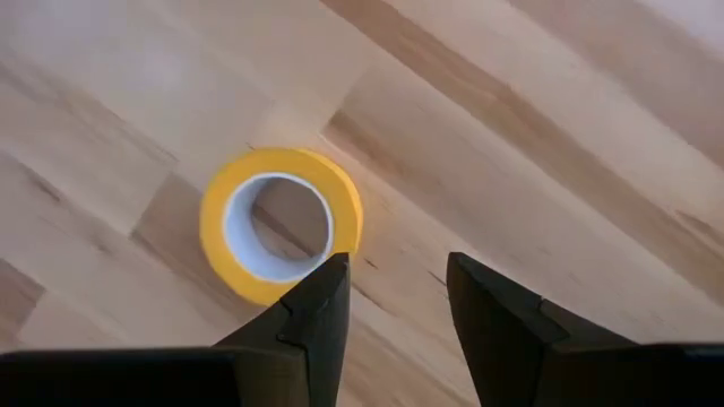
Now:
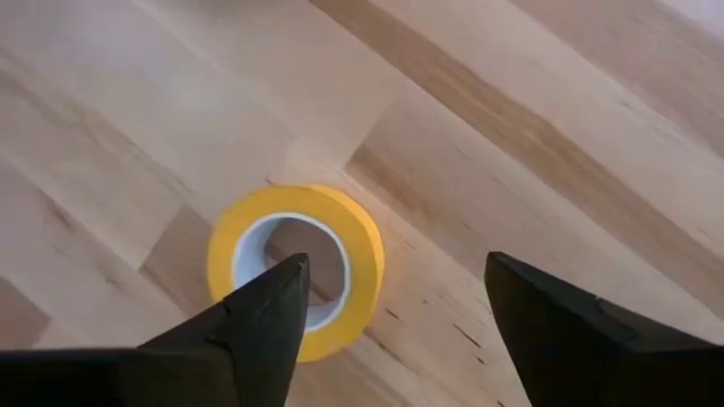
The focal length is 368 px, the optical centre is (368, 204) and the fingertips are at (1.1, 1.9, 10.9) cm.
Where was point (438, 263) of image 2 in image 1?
[412, 217]
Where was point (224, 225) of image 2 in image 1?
[212, 190]
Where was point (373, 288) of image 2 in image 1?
[354, 242]
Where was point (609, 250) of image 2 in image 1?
[560, 198]
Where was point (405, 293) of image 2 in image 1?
[382, 244]
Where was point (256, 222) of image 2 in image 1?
[243, 183]
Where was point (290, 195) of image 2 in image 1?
[274, 156]
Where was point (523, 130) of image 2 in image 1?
[484, 93]
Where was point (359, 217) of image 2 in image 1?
[340, 176]
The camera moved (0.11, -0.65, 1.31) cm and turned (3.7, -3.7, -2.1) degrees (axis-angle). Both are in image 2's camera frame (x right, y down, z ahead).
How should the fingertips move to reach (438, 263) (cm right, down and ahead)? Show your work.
Same point in image 1: (412, 217)
Lens distortion: small
With the camera's turn undone = (412, 217) rotated by (-3.7, 3.7, 2.1) degrees = (436, 243)
Parallax in y = 243 - 263 = -20 px
Pixels from centre = 243 - 204 = 39 px
Depth = (focal length * move down - pixels from centre * move ahead) / parallax = (368 * (-0.65) - 39 * 1.31) / (-20) = (-239.2 - 51.09) / (-20) = -290.29 / (-20) = 14.5 cm
Right of the camera = (x - centre x) * depth / focal length = (438 - 368) * 14.5 / 368 = 2.8 cm
Down from the camera = (y - centre y) * depth / focal length = (263 - 204) * 14.5 / 368 = 2.3 cm
Offset = (right, down, depth) - fingertips = (2.8, 2.3, 14.5) - (1.1, 1.9, 10.9) = (1.7, 0.4, 3.6) cm
If I closed now, would that point be between the fingertips? no
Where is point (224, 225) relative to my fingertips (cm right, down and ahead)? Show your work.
Same point in image 1: (212, 190)
Lens distortion: small
With the camera's turn undone = (212, 190) rotated by (-3.7, 3.7, 2.1) degrees = (240, 209)
Parallax in x = 240 - 224 = 16 px
Pixels from centre = 240 - 368 = -128 px
Depth = (focal length * move right - pixels from centre * move ahead) / parallax = (368 * 0.11 - (-128) * 1.31) / 16 = (40.48 - (-167.68)) / 16 = 208.16 / 16 = 13.0 cm
Right of the camera = (x - centre x) * depth / focal length = (224 - 368) * 13.0 / 368 = -5.1 cm
Down from the camera = (y - centre y) * depth / focal length = (225 - 204) * 13.0 / 368 = 0.7 cm
Offset = (right, down, depth) - fingertips = (-5.1, 0.7, 13.0) - (1.1, 1.9, 10.9) = (-6.2, -1.2, 2.1) cm
If I closed now, would that point be between the fingertips? no
